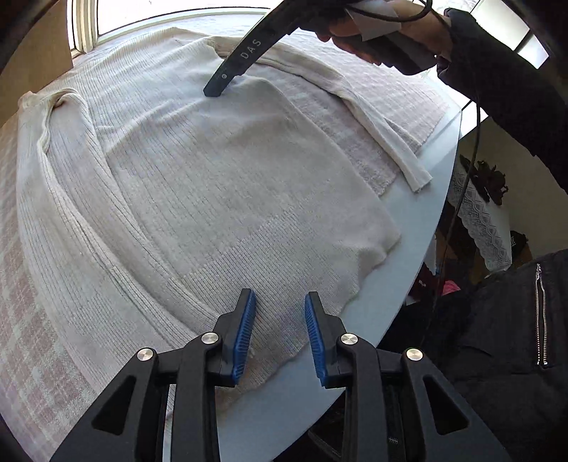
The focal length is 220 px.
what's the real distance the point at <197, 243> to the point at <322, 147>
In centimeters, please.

Approximately 14.9 centimeters.

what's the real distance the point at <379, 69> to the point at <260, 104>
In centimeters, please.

Approximately 40.0 centimeters.

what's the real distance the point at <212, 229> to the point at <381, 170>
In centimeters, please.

Approximately 18.5 centimeters.

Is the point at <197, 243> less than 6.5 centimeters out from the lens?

no

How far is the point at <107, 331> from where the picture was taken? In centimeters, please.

Approximately 9.7 centimeters.

